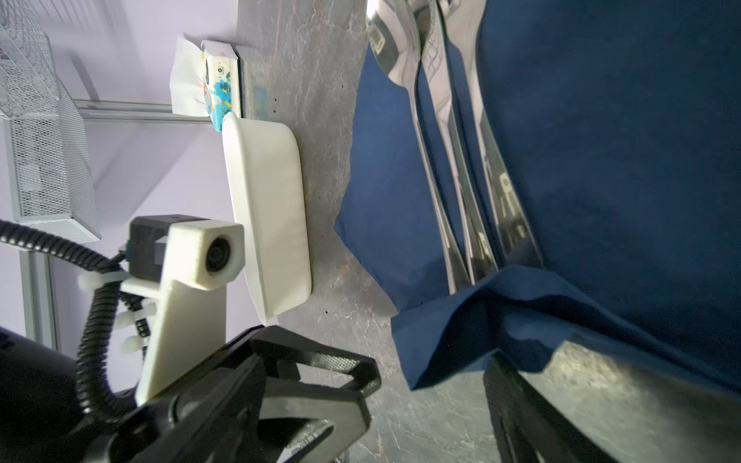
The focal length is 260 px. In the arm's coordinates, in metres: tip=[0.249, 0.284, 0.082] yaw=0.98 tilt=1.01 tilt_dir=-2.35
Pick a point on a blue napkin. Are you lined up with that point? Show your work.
Blue napkin: pixel (611, 87)
Spot straight below the gripper: (482, 308)
Error right in the picture ≈ 0.031 m
Error up in the picture ≈ 0.089 m
Picture right, in the arm's axes = (cos(yaw), sin(yaw)) = (cos(0.98), sin(0.98)) = (0.557, 0.830)
Picture up, in the arm's axes = (-sin(yaw), cos(yaw)) = (-0.830, 0.557)
Move = error right × picture right + error up × picture up = 0.031 × (0.557, 0.830) + 0.089 × (-0.830, 0.557) = (-0.057, 0.075) m
New position = tip + move = (0.249, 0.284) + (-0.057, 0.075) = (0.192, 0.359) m
Length of the move = √((-0.057)² + 0.075²) = 0.094 m
Lined up (within 0.02 m)? 0.094 ≥ 0.02, so no
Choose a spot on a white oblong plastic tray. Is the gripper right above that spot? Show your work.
White oblong plastic tray: pixel (261, 148)
Spot straight below the gripper: (482, 308)
Error right in the picture ≈ -0.239 m
Error up in the picture ≈ 0.062 m
Picture right, in the arm's axes = (cos(yaw), sin(yaw)) = (cos(0.98), sin(0.98)) = (0.557, 0.830)
Picture up, in the arm's axes = (-sin(yaw), cos(yaw)) = (-0.830, 0.557)
Move = error right × picture right + error up × picture up = -0.239 × (0.557, 0.830) + 0.062 × (-0.830, 0.557) = (-0.185, -0.164) m
New position = tip + move = (0.249, 0.284) + (-0.185, -0.164) = (0.064, 0.120) m
Length of the move = √((-0.185)² + (-0.164)²) = 0.247 m
Lined up (within 0.02 m)? 0.247 ≥ 0.02, so no
